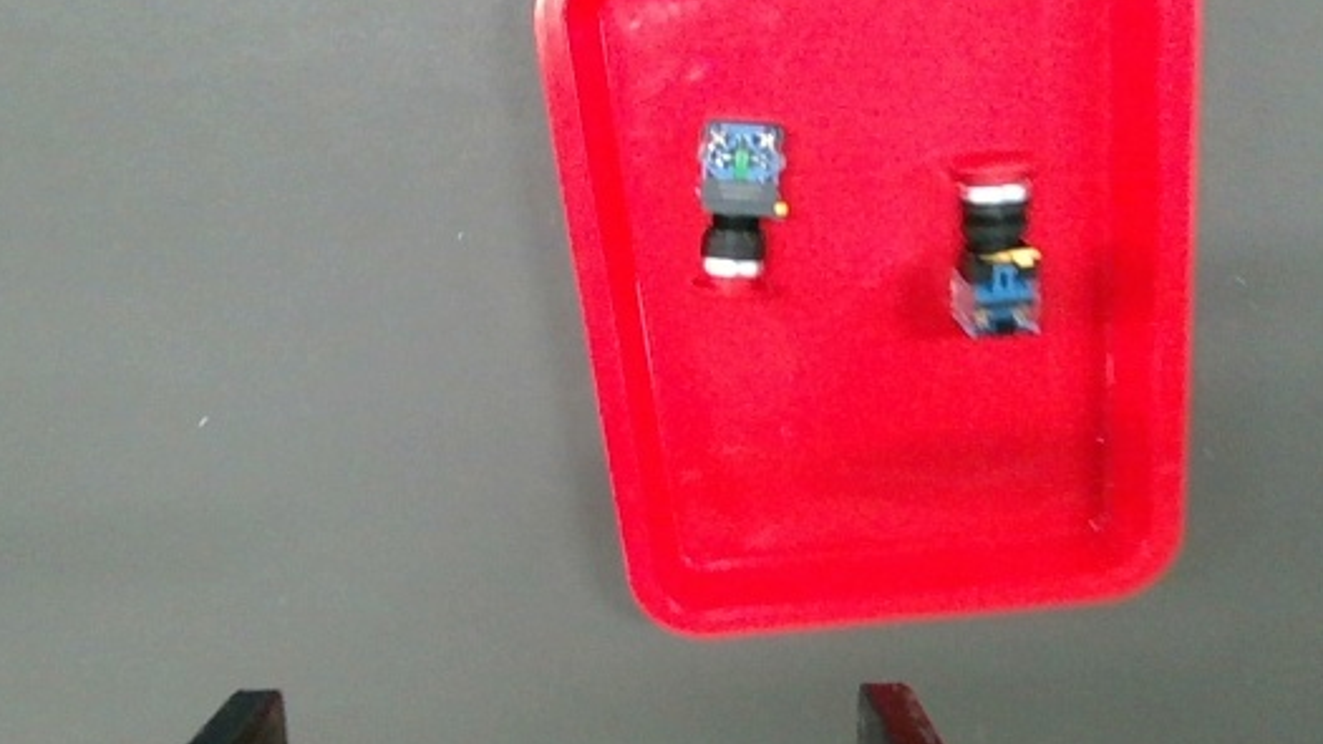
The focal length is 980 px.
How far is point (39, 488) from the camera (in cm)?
51.4
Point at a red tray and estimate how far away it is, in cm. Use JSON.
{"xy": [827, 457], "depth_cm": 48.1}
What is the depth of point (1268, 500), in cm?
47.8
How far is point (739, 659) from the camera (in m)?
0.523
